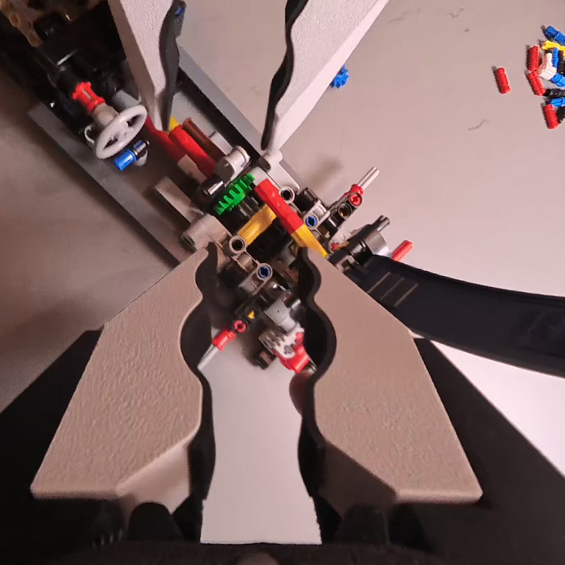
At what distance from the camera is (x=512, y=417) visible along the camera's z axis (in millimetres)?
256

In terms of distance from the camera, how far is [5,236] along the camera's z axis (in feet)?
0.547

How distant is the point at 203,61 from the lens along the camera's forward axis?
20.3 cm

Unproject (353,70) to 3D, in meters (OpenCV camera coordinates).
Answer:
(0.038, -0.117, 0.233)

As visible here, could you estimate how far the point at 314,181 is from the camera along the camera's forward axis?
0.220 meters

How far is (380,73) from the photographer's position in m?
0.239

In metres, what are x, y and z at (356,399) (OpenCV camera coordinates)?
(0.013, 0.022, 0.078)

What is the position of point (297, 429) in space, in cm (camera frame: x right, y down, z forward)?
(0.6, 7.4, 20.7)

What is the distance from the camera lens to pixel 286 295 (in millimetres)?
180

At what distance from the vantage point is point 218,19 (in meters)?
0.207

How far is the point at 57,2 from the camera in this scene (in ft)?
0.493

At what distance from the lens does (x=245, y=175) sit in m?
0.172

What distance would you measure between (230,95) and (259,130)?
0.071 feet
